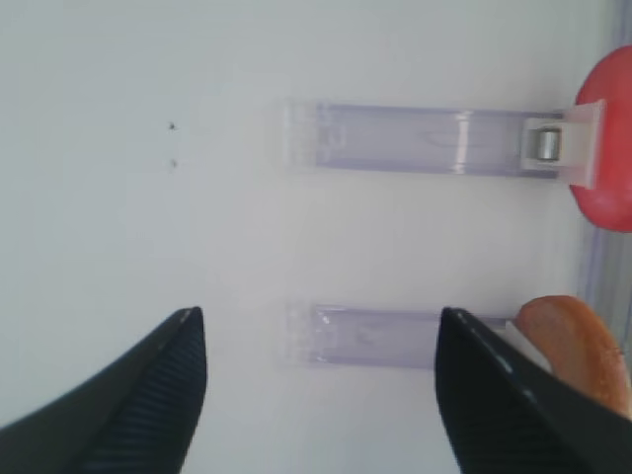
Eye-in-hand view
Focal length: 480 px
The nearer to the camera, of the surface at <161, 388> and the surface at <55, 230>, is the surface at <161, 388>.
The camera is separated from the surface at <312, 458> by 29.6 cm.
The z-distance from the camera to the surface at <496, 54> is 25.2 cm.
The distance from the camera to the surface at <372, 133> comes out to 26.0 cm.
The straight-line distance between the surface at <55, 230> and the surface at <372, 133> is 18.5 cm.
